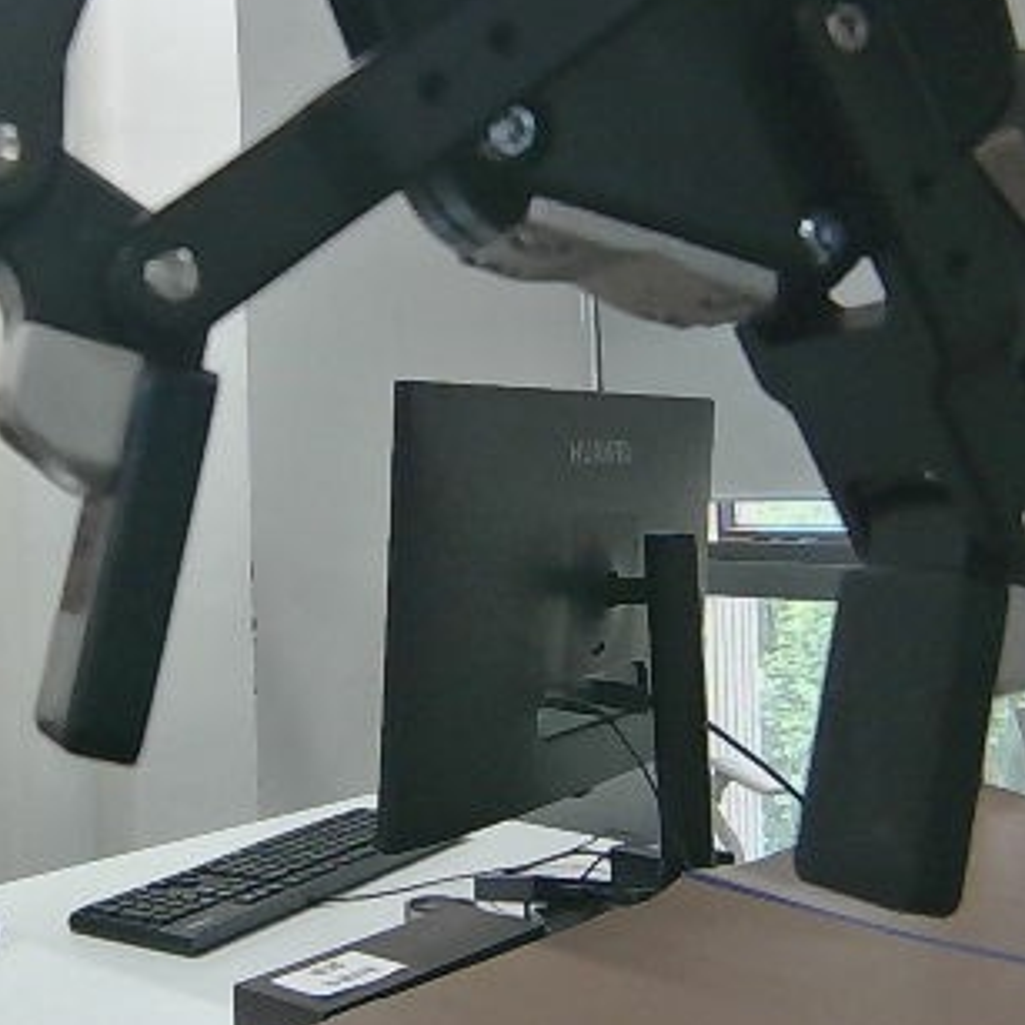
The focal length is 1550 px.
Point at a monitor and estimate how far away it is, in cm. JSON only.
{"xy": [545, 555], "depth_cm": 116.6}
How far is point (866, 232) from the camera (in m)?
0.162
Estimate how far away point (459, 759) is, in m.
1.086
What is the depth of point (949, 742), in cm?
16.6
